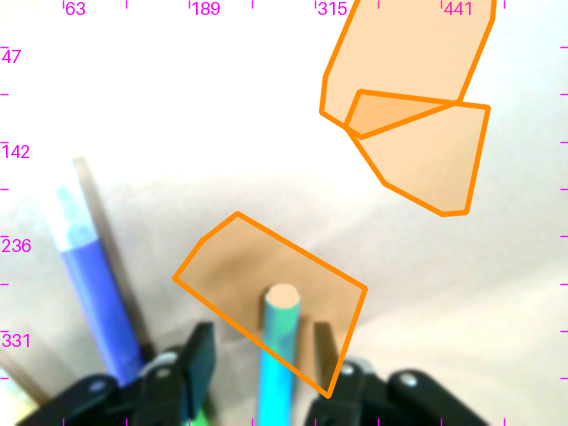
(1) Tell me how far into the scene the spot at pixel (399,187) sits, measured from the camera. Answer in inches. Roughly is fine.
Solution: 6 inches
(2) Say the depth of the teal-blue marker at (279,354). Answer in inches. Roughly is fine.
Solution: 6 inches
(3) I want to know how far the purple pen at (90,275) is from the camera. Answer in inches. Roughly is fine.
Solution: 6 inches
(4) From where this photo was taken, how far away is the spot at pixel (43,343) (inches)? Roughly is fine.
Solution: 6 inches
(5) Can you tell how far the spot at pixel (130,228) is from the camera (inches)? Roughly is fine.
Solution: 6 inches
